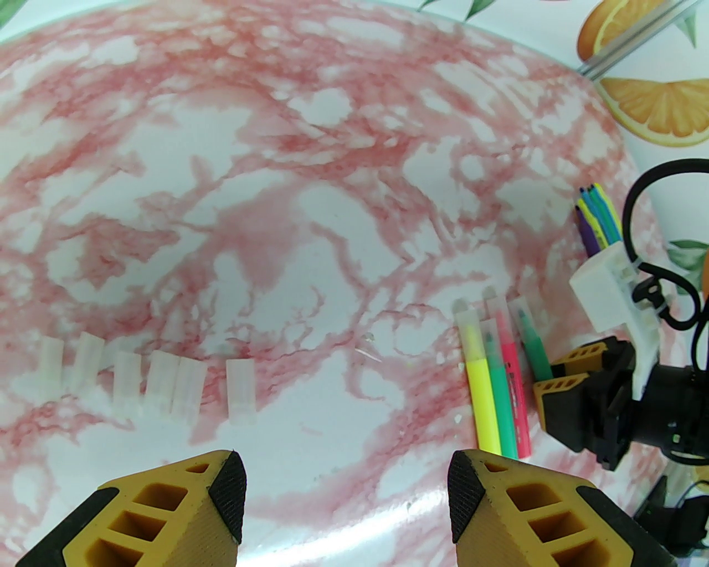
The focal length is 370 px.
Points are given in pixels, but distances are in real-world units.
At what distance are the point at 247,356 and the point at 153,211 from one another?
4.11 inches

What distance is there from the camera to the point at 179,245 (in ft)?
0.667

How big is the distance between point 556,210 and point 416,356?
0.760 feet

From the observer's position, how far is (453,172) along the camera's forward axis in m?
0.291

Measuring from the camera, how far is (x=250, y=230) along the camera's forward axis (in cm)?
22.1

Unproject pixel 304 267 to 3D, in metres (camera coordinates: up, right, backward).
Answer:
(0.011, -0.024, -0.228)

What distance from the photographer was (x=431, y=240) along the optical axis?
0.265 m

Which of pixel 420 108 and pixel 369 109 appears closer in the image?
pixel 369 109

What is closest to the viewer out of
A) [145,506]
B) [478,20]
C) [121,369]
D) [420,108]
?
[145,506]

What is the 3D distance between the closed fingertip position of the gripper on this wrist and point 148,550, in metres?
0.055

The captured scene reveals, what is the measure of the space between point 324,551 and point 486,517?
0.573ft

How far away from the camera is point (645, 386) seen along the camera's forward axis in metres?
0.167

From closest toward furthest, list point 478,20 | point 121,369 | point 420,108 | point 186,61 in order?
point 121,369
point 186,61
point 420,108
point 478,20

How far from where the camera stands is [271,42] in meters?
0.263

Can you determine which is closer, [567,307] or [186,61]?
[186,61]

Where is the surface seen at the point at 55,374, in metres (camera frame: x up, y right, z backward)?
(-0.050, -0.165, -0.158)

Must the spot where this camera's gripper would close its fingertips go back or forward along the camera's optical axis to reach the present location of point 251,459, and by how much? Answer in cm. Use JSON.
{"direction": "forward", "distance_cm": 9.7}

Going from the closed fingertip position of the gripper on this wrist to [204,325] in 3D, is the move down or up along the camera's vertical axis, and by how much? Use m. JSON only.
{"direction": "up", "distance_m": 0.024}

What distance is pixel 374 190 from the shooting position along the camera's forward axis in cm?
25.8

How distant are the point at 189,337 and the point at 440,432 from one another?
0.169m

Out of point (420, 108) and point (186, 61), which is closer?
point (186, 61)

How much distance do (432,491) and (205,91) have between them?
1.063 feet

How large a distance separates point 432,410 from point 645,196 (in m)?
0.580

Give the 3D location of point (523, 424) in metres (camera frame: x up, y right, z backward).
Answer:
(-0.103, 0.133, -0.242)

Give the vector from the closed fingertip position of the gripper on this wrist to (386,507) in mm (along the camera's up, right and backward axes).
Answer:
(-96, 32, -115)

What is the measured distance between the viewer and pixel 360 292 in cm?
23.6

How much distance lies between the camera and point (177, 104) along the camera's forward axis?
0.222 metres
